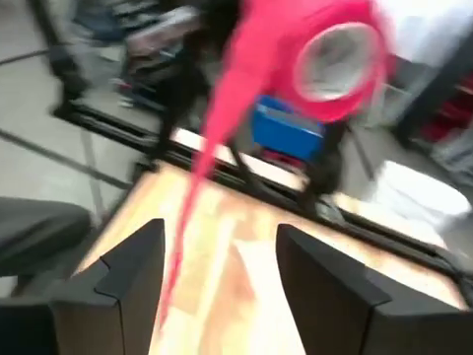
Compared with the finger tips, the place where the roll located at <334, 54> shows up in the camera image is higher.
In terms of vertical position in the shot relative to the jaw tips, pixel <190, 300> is further down.
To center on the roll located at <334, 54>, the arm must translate right.
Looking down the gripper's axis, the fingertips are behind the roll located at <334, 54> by 0.034 metres.
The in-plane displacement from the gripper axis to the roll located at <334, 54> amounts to 0.043 metres right and 0.058 metres up.
